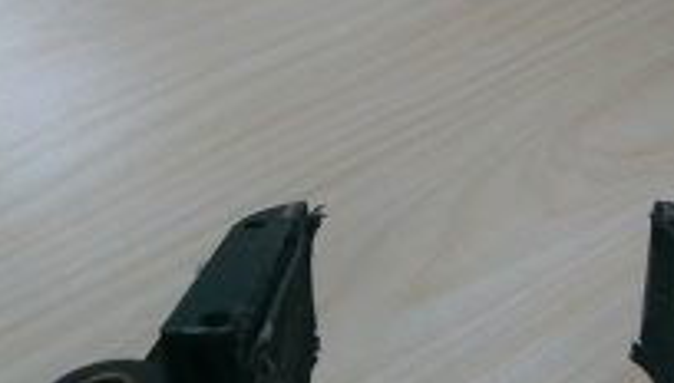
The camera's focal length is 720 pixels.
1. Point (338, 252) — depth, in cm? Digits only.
22.2
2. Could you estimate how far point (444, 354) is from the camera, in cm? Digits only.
19.7
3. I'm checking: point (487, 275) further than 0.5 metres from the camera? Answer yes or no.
No.
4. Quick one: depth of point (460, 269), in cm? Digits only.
21.6
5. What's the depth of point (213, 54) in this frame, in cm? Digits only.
28.6
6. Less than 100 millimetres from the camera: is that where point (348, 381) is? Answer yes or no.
No.
